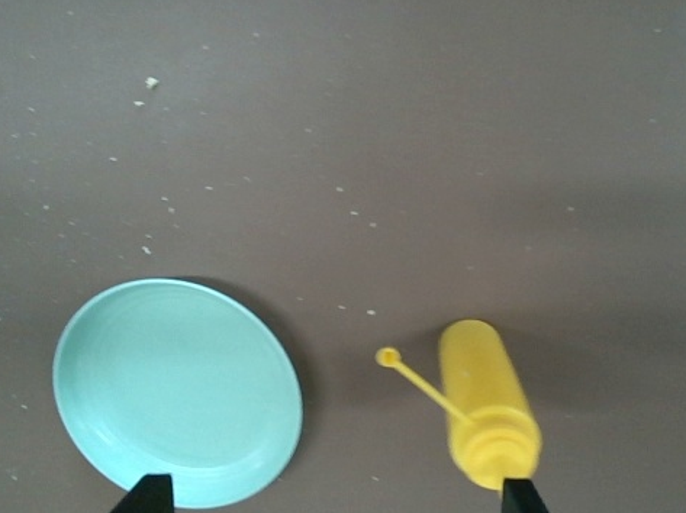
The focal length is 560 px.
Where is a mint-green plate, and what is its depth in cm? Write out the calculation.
Location: (176, 384)
Edge pixels: (57, 350), (299, 433)
Apparent span = sqrt((299 - 57)^2 + (433 - 350)^2) = 256 px
True span: about 19.8 cm
Distance = focal length * true span / apparent span = 560 * 19.8 / 256 = 43.3 cm
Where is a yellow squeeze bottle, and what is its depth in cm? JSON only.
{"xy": [495, 435], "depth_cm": 29.2}
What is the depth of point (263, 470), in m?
0.456
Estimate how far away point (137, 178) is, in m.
0.416
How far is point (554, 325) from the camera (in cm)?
42.5
